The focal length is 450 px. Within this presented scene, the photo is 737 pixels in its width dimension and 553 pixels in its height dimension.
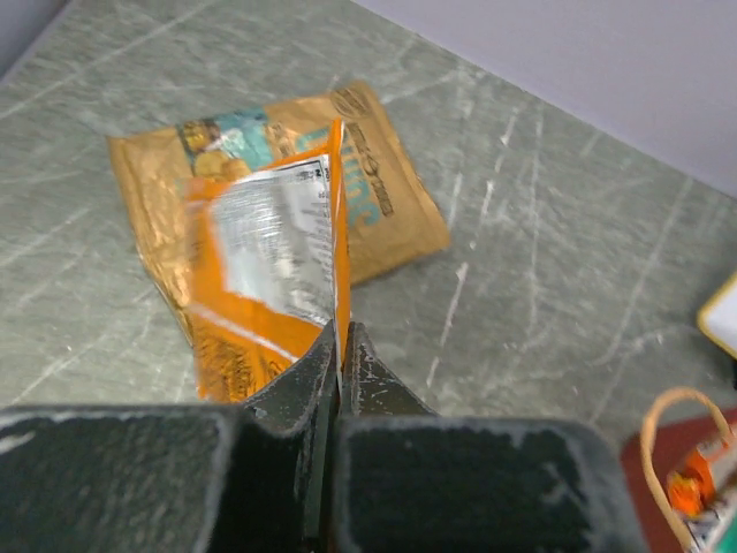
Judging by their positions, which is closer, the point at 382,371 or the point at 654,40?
the point at 382,371

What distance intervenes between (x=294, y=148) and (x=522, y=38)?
1.044 feet

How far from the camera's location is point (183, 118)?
0.473m

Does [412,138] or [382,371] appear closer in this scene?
[382,371]

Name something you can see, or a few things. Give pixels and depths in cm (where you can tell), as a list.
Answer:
- teal label [386,202]: 46.5 cm
- crinkled orange foil snack packet [265,265]
- grey marbled table [541,265]: 52.6 cm

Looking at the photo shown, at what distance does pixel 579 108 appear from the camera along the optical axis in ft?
1.967

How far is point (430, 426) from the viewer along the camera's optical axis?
0.110 feet

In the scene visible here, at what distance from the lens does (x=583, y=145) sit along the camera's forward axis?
0.593 m

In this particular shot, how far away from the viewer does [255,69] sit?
51.0cm

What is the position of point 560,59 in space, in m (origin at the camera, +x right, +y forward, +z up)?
(0.237, 0.548, 0.270)

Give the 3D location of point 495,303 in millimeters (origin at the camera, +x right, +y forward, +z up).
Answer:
(142, 498, -26)

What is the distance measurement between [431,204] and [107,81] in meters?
0.363

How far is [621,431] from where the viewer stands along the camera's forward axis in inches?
19.28

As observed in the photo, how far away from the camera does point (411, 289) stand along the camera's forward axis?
0.479 meters

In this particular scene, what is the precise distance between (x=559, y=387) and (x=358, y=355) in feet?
1.450

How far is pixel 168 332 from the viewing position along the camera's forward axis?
16.16 inches

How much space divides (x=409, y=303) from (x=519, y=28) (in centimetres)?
35.6

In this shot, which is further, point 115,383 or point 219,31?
point 219,31
